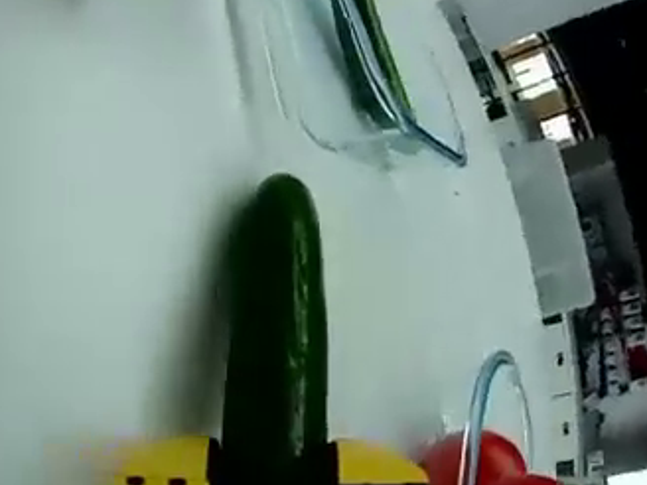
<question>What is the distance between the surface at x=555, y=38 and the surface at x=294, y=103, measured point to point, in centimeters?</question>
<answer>602.1 centimeters</answer>
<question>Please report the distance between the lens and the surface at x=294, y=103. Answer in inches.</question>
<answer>8.9 inches</answer>
